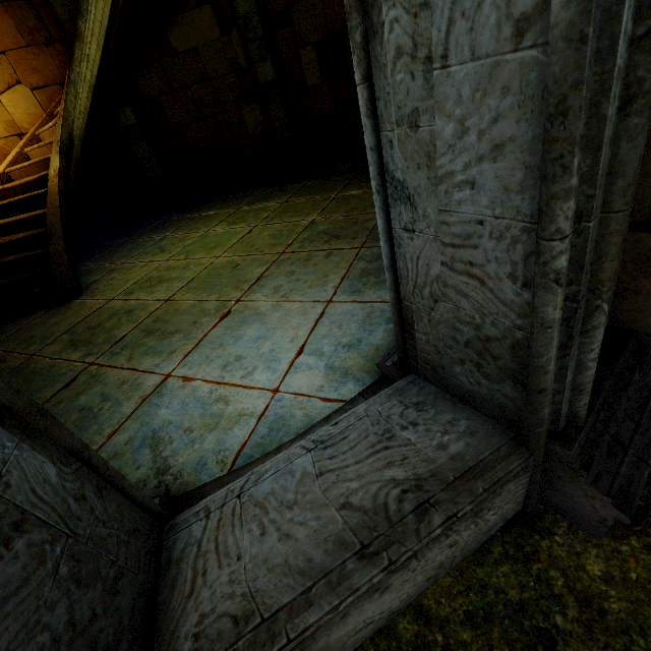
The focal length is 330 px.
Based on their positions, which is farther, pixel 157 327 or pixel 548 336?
pixel 157 327

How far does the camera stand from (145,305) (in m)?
4.12

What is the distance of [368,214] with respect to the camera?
4.76 metres

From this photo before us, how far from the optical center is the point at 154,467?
82.4 inches

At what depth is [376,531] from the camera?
49.6 inches

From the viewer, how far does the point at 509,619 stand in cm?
136

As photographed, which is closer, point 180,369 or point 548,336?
point 548,336

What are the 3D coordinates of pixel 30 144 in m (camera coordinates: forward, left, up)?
(6.39, 5.81, 3.55)

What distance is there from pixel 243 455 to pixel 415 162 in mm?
1811

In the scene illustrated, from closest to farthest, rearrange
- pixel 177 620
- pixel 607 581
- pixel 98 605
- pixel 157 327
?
pixel 98 605 → pixel 177 620 → pixel 607 581 → pixel 157 327

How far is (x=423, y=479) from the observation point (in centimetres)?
137

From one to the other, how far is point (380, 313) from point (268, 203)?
4.78 m

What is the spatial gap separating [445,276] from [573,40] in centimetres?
72

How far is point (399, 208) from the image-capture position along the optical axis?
1.26 meters

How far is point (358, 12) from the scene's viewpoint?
0.96 meters

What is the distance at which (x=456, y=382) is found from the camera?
1.57 meters

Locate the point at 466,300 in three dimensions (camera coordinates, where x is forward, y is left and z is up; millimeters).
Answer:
(1240, -537, 95)

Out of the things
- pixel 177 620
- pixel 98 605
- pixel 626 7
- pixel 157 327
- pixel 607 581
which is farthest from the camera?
pixel 157 327

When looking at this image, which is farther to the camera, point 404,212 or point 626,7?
point 404,212

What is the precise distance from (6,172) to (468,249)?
8677 mm

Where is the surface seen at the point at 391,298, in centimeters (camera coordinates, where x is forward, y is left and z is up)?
(157, -32, 13)

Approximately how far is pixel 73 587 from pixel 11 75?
9.40m

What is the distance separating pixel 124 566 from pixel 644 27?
2.08 metres
